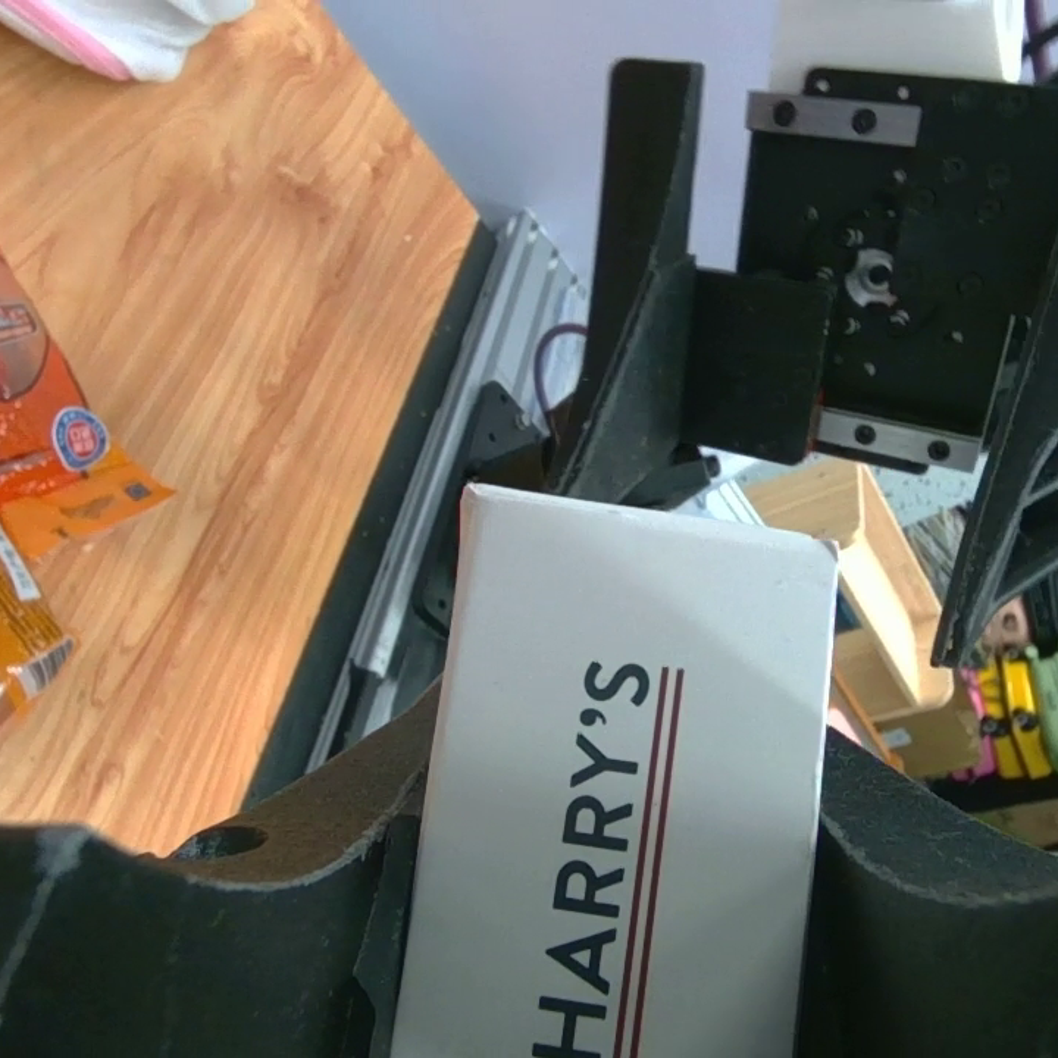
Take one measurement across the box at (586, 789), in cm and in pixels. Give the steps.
Real size ≈ 3.6 cm
Edge pixels: (429, 770), (818, 819)
Size in pixels = √((818 - 429)² + (819 - 770)²) = 392 px
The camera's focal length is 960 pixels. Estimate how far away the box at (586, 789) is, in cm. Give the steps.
Depth = focal length · real size / size in pixels = 960 · 3.6 / 392 = 8.8 cm
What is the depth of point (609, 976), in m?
0.085
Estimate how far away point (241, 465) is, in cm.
44.7
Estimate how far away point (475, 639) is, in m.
0.089
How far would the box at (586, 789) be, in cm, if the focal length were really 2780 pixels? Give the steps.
Depth = focal length · real size / size in pixels = 2780 · 3.6 / 392 = 25.5 cm
